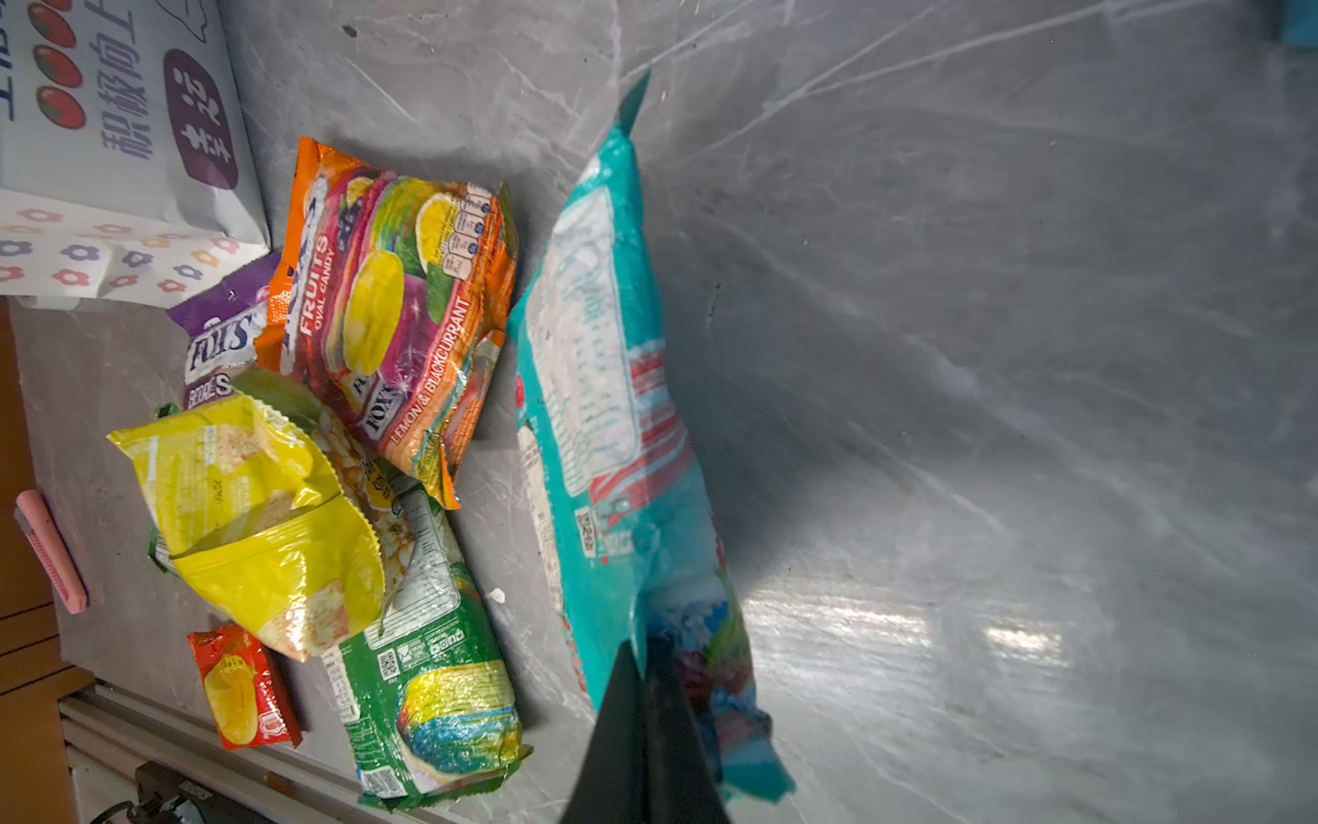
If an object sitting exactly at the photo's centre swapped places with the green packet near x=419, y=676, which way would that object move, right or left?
left

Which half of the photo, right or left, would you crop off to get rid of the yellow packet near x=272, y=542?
left

